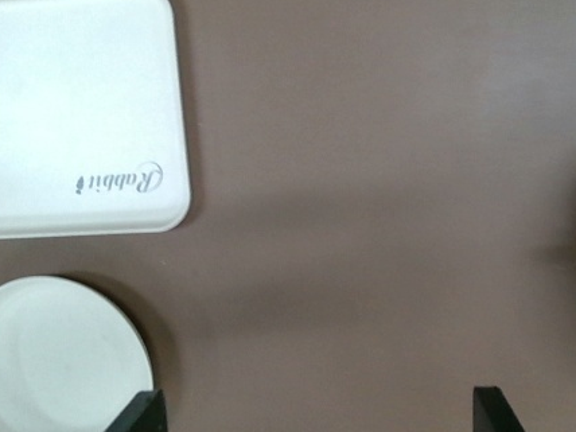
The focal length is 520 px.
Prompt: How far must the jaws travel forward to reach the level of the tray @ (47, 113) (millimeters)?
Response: 319

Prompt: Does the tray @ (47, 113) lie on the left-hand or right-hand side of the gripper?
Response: left

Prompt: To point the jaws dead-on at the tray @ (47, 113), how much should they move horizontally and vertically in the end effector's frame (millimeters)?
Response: 263 to the left / 109 up

